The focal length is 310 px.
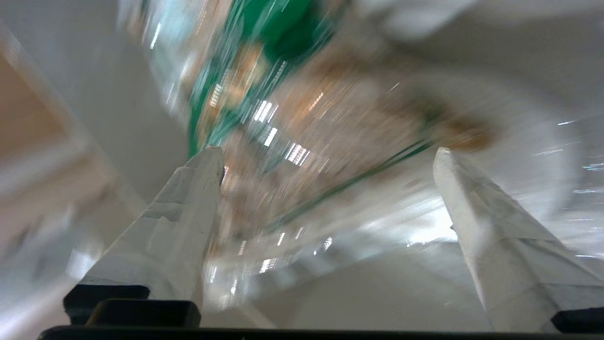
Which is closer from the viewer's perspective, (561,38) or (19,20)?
(561,38)

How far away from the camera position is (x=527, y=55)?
0.147m

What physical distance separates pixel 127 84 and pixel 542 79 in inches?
14.13

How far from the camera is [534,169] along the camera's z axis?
0.527 ft

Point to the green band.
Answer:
(394,160)

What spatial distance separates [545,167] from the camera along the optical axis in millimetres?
159

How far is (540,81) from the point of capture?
0.147 meters

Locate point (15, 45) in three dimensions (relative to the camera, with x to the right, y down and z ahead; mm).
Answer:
(-251, -113, 266)

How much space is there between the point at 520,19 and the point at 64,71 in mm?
365

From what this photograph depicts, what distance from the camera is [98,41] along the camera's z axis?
11.93 inches

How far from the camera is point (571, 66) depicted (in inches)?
5.53

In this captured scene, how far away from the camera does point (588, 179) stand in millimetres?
152

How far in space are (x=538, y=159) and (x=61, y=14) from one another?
1.288 feet

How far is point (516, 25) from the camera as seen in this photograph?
14.4 cm

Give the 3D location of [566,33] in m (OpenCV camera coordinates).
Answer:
(0.120, -0.064, 0.138)

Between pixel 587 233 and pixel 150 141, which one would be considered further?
pixel 150 141
